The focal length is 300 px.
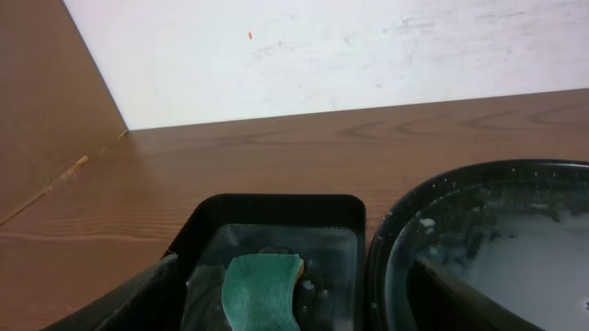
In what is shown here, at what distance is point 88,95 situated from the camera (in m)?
0.61

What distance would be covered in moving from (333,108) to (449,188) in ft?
1.02

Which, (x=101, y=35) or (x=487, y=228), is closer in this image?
(x=487, y=228)

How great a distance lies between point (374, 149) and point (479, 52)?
0.26 m

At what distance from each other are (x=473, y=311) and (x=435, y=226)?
27.0 centimetres

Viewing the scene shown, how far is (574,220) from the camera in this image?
0.936ft

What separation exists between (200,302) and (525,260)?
0.30m

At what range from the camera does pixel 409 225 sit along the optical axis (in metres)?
0.31

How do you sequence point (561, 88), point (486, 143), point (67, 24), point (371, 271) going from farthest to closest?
point (67, 24)
point (561, 88)
point (486, 143)
point (371, 271)

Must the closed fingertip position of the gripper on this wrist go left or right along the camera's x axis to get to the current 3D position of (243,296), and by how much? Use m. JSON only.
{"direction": "left", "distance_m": 0.042}

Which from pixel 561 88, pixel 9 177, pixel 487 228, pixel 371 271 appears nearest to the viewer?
pixel 371 271

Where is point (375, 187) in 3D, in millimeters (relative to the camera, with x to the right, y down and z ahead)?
(102, 27, 386)

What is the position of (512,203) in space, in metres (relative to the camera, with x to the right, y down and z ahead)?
(0.230, 0.041, 0.317)

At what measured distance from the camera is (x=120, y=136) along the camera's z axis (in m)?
0.68

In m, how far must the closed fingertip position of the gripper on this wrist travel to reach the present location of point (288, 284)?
0.17

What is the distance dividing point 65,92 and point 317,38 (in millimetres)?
487

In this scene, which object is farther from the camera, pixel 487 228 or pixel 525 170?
pixel 525 170

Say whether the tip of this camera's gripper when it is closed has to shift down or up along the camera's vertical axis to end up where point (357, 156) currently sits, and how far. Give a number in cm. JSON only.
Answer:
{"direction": "up", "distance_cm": 4.7}

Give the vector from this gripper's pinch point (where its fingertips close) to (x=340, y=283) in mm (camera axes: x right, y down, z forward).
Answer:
(41, 75, 179)

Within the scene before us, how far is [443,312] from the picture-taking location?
75mm

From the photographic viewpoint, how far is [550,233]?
10.93 inches

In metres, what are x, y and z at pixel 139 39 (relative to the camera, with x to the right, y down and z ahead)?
(-0.308, -0.246, 0.580)

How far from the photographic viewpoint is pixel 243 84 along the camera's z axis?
0.60m

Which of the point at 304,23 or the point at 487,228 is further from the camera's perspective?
the point at 304,23

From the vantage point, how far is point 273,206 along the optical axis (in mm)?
339

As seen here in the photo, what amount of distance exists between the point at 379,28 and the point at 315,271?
1.386ft

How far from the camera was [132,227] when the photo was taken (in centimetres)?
39.4
